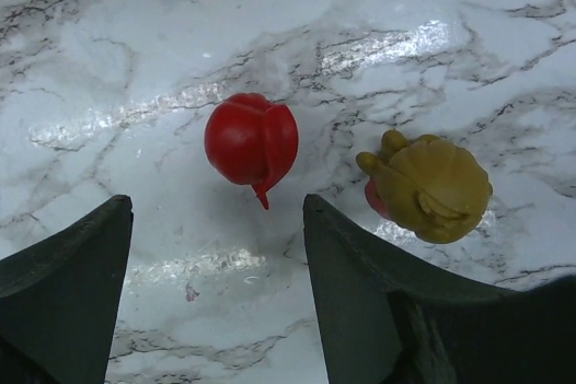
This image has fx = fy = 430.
tool tip to the yellow toy located at (429,186), distance please
70 mm.
Under 54 mm from my fingertips to the red toy located at (251,136)? Answer yes or no.
Yes.
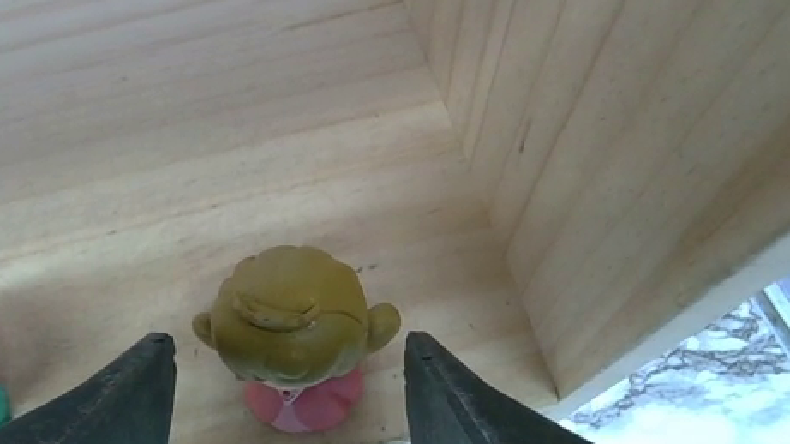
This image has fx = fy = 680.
tool tip to the tiny plastic toy located at (288,324), distance please
10 mm.
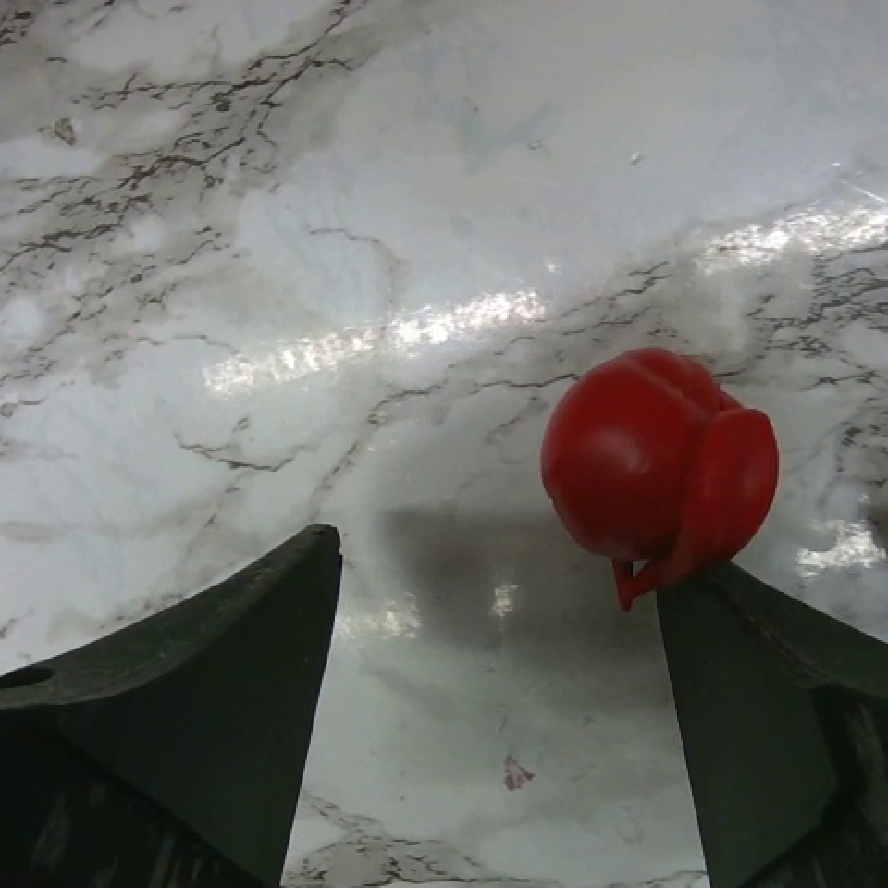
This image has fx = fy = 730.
tool tip to the red toy located at (657,467), distance please
47 mm.
